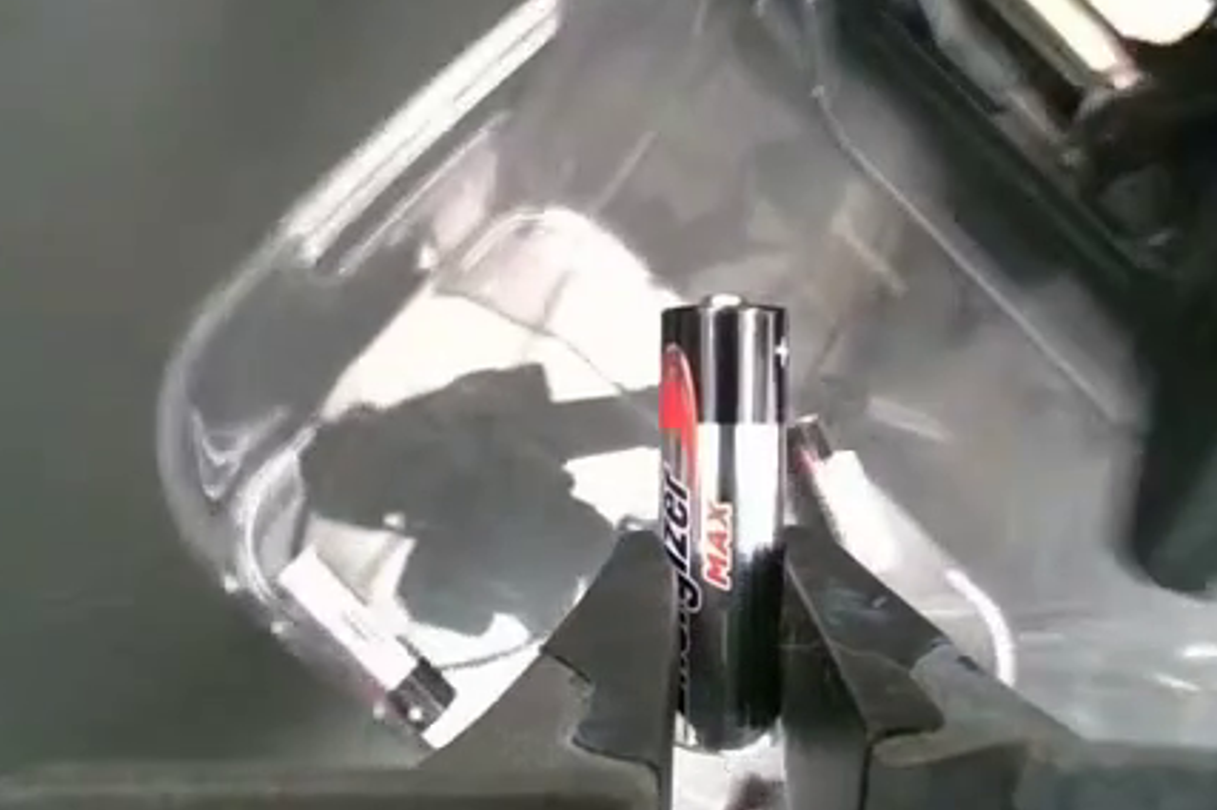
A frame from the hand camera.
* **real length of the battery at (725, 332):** 0.05 meters
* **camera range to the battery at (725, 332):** 0.11 meters
